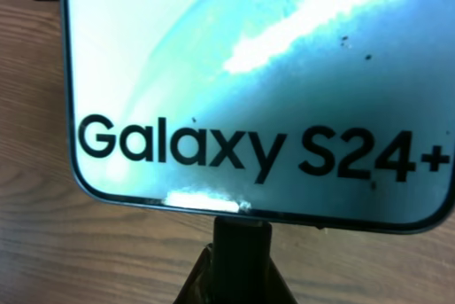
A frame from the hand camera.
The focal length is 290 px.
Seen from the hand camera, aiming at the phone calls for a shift up.
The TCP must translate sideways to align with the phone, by 6 millimetres right.
